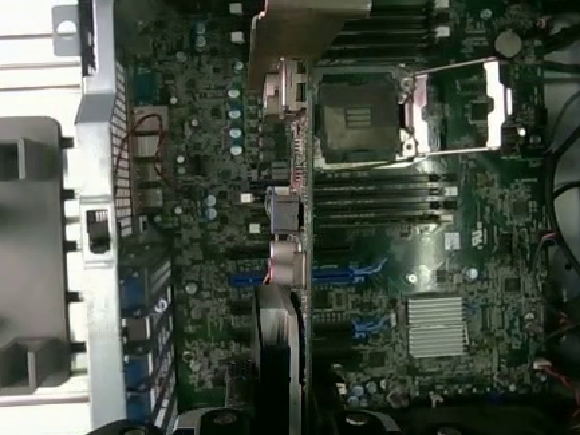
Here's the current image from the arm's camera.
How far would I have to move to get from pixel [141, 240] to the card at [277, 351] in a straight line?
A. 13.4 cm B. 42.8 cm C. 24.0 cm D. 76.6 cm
C
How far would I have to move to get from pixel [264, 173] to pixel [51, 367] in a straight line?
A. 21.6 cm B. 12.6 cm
A
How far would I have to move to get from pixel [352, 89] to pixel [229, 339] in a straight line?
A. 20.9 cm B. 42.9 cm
A
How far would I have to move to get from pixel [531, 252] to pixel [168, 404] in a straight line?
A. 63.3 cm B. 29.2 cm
B
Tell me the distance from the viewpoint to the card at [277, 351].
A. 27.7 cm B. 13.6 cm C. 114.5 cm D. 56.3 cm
B
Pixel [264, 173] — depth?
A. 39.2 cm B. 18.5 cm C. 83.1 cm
A
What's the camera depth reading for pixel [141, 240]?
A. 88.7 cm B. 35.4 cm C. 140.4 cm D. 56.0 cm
B
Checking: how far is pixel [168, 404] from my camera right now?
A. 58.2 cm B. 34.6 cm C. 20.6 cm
B
